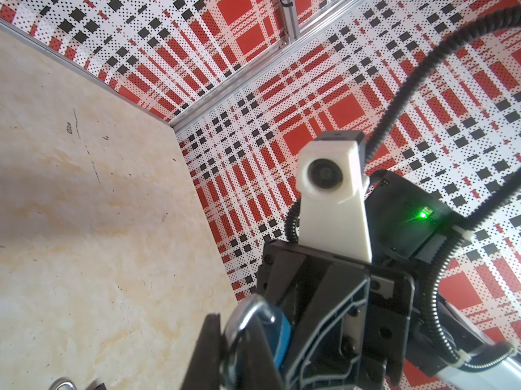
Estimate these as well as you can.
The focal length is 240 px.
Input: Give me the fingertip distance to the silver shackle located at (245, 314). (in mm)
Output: 17 mm.
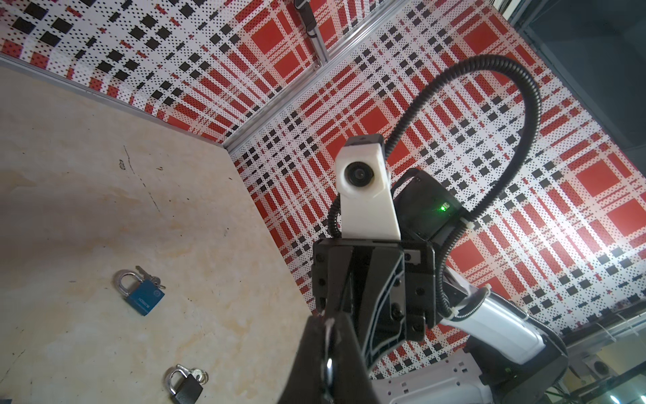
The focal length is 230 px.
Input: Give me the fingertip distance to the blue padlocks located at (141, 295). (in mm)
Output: 352 mm.
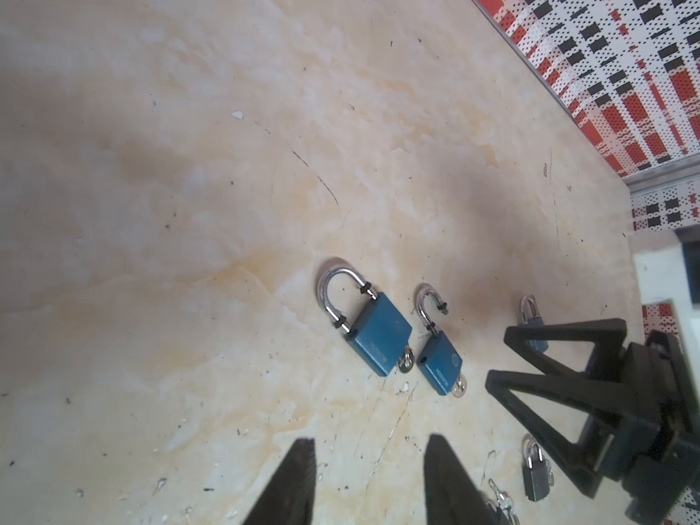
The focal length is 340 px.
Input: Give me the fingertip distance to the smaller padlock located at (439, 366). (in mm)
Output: 193 mm.
